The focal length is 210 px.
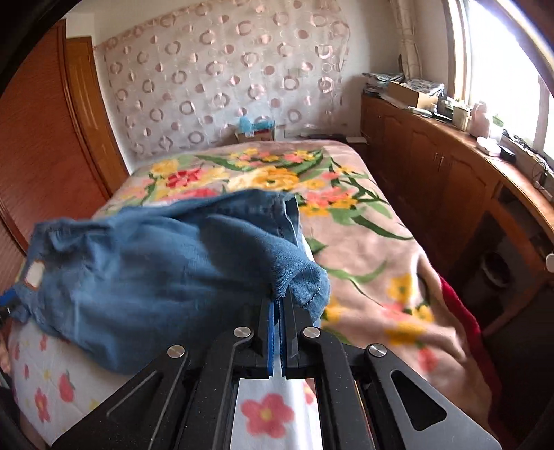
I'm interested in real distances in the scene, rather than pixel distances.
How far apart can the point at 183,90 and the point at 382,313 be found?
200.2 centimetres

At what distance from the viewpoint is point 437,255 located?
3.040 ft

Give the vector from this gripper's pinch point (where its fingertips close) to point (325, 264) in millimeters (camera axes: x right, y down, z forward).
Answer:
(141, 34, 443)

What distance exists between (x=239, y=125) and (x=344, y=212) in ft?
4.595

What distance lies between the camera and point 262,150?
119.4cm

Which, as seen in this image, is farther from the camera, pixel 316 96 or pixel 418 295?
pixel 316 96

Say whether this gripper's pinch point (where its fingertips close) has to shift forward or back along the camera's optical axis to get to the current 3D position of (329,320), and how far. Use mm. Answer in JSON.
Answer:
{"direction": "forward", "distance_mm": 317}

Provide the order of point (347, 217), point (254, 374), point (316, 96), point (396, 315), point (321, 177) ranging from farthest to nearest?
point (316, 96)
point (321, 177)
point (347, 217)
point (396, 315)
point (254, 374)

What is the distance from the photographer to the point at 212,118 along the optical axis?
162.2 cm

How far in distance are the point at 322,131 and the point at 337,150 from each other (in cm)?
73.7

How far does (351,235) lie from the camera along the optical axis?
2.082 feet

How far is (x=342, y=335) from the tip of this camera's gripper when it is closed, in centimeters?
37.5

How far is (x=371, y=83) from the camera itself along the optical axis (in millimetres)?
1281

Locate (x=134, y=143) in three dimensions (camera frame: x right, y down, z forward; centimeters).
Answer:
(-137.3, -94.1, 165.7)

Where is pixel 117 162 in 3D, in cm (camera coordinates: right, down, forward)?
(-148.3, -73.2, 156.8)

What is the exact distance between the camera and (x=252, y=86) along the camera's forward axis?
1456mm

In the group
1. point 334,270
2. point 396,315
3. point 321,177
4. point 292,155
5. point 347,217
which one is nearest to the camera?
point 396,315

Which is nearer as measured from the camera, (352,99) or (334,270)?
(334,270)

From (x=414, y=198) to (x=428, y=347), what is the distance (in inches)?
41.47

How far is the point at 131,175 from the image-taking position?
3.813ft

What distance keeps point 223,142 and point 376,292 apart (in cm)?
180.2

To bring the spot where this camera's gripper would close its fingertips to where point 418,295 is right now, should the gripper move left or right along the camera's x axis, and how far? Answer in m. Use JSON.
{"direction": "right", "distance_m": 0.373}

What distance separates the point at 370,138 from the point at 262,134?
2.979 ft

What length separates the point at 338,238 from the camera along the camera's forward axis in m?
0.635

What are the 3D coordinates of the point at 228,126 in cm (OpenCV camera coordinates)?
(-39.7, -99.6, 168.8)

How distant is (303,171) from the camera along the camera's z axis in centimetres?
96.5
